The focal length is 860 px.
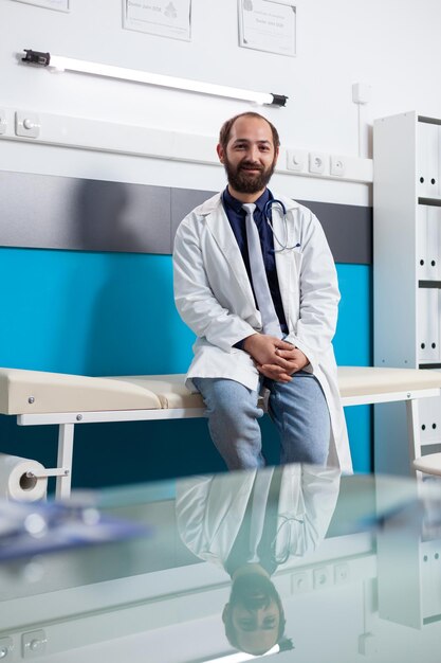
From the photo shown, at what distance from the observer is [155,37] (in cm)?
305

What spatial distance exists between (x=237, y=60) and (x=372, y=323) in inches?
46.7

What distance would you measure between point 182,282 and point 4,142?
720mm

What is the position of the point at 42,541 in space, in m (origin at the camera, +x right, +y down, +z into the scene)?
(-0.11, 0.13, 0.52)

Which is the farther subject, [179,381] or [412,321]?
[412,321]

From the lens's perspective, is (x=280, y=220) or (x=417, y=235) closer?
(x=280, y=220)

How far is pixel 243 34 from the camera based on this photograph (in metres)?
3.25

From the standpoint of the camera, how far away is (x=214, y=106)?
10.5 feet

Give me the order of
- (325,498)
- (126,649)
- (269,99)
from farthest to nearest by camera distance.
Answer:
(269,99)
(325,498)
(126,649)

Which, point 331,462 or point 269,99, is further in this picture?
point 269,99

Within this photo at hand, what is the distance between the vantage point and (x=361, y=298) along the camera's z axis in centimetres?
355

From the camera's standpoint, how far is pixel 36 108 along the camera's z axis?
9.18 ft

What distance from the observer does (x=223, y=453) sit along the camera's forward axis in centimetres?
243

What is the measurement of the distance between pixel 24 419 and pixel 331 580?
1713 mm

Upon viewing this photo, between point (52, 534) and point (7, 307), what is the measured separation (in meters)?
2.27

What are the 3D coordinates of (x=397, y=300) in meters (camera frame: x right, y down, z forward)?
(0.71, -0.13, 3.47)

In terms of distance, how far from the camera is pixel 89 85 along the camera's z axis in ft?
9.55

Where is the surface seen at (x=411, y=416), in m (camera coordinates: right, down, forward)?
(0.67, 0.30, 3.02)

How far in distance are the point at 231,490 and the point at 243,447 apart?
1722 mm

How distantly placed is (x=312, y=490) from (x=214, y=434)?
1.77 m

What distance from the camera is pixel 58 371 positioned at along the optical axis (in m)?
2.81

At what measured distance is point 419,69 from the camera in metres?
3.78

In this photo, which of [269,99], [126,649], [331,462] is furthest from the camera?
[269,99]
